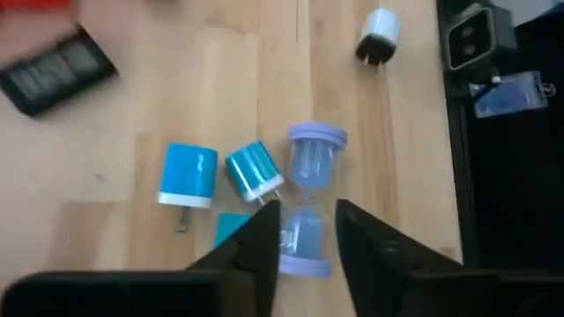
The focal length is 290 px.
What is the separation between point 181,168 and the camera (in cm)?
17.4

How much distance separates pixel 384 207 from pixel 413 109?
0.10 meters

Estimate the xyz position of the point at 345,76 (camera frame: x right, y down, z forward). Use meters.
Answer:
(0.054, -0.076, 0.253)

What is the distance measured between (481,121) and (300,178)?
0.678 feet

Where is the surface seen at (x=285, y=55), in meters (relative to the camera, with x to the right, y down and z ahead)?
(0.000, -0.089, 0.241)

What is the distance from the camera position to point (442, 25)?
0.932ft

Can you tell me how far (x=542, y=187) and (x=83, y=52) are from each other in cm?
42.9

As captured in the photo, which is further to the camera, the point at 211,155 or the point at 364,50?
the point at 364,50

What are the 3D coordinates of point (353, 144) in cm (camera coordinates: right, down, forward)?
(5.9, -1.4, 24.3)

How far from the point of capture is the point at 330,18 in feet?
0.85

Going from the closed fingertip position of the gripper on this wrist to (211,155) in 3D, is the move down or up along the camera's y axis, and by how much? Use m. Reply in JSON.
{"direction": "up", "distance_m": 0.023}

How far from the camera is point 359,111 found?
25.1 cm

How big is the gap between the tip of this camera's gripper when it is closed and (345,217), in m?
0.02

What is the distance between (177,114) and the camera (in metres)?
0.21

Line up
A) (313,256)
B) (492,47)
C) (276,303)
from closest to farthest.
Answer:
(313,256) → (276,303) → (492,47)

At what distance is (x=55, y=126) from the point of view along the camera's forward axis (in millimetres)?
188

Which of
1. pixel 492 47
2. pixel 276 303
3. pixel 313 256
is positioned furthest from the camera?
pixel 492 47

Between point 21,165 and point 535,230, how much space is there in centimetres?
43.6

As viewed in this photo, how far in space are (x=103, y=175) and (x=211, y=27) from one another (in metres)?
0.14

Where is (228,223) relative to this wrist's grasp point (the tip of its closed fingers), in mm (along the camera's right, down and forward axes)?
(-47, 22, 78)

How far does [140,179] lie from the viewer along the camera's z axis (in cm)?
19.6

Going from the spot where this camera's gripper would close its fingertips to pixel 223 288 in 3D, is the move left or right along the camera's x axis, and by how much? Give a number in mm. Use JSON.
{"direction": "left", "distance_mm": 18}

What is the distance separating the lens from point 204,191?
0.578ft

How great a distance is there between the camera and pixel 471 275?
41 mm

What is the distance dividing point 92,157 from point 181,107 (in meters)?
0.07
